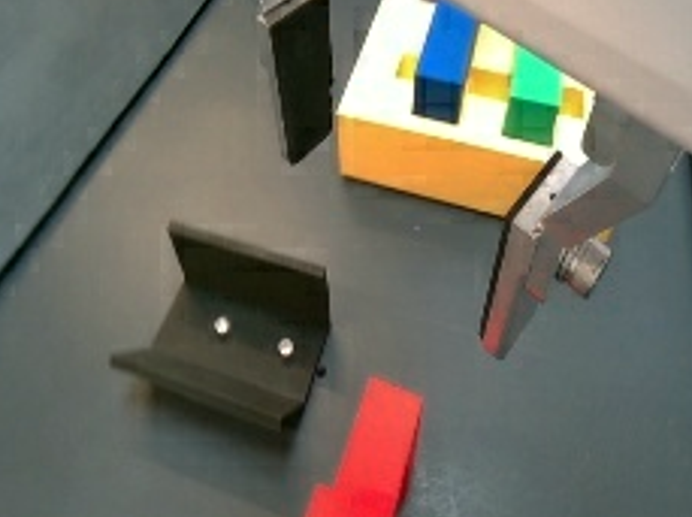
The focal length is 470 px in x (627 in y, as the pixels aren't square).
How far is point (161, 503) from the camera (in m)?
0.297
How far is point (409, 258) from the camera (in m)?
0.385
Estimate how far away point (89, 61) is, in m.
0.450
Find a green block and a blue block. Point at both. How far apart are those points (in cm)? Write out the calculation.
Green block: pixel (536, 86), depth ~ 35.2 cm
Blue block: pixel (442, 68), depth ~ 36.3 cm
Difference across the image ~ 7.0 cm
Depth difference = 36.3 - 35.2 = 1.1 cm
Total distance = sqrt(difference across the image**2 + depth difference**2) = sqrt(7.0**2 + 1.1**2) = 7.1 cm
